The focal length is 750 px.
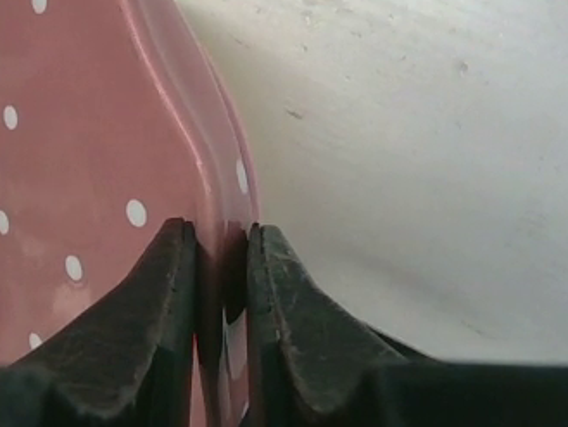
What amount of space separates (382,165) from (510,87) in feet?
0.160

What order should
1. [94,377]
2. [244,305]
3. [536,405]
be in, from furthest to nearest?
[244,305]
[94,377]
[536,405]

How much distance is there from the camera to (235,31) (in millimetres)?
257

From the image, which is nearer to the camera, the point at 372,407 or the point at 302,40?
the point at 372,407

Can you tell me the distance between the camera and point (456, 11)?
24.5 cm

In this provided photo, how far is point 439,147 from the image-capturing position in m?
0.254

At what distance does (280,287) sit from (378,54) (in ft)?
0.532

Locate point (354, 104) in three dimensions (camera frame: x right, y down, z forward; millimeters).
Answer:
(24, -37, 256)

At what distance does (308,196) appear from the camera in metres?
0.264

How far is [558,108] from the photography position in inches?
9.71

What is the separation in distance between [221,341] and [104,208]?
0.164 ft

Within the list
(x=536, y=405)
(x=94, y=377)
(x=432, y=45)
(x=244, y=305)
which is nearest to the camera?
(x=536, y=405)

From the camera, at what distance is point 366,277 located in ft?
0.874

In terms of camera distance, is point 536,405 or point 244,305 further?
point 244,305

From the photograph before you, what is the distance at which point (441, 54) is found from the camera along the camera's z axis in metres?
0.248

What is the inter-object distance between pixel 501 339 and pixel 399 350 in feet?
0.112

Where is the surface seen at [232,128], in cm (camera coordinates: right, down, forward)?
(-1.1, -1.8, 16.1)

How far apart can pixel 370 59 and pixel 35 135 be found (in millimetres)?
119

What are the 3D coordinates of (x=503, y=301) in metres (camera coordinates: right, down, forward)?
(0.073, 0.029, 0.261)

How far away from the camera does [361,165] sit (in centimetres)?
25.9

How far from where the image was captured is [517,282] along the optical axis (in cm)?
25.9

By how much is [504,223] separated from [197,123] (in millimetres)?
144

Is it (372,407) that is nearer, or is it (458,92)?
(372,407)
